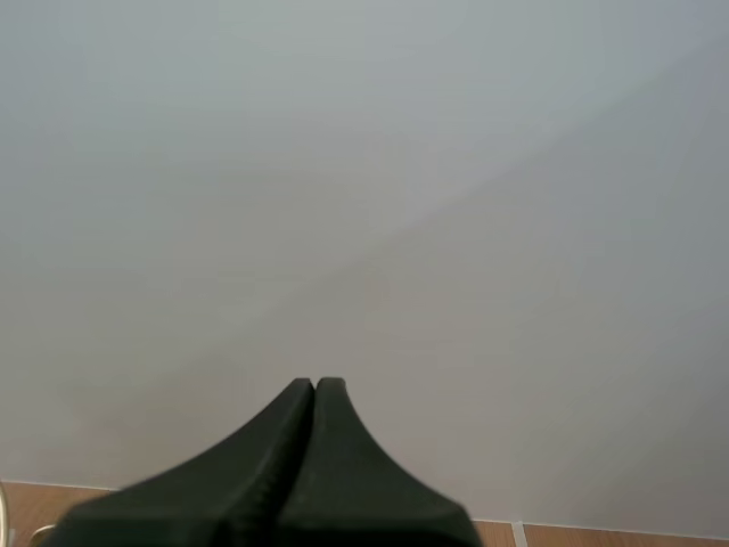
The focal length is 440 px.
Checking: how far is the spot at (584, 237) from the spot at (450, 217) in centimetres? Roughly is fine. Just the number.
10
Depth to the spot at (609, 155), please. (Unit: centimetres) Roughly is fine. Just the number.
28
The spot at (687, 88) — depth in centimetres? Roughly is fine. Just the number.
26
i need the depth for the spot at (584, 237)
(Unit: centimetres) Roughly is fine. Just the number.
31
